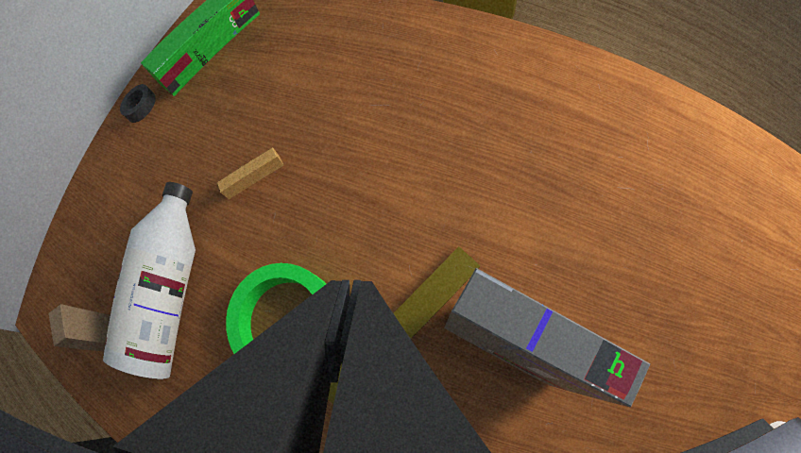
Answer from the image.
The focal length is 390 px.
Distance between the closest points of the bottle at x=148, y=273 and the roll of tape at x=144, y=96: 17 cm
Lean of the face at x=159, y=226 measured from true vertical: 49°
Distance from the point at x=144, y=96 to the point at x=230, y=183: 22 cm
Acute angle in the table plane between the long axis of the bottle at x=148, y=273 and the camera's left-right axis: 81°
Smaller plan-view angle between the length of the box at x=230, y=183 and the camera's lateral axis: 30°
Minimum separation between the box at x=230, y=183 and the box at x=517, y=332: 22 cm
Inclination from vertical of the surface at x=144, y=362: 36°
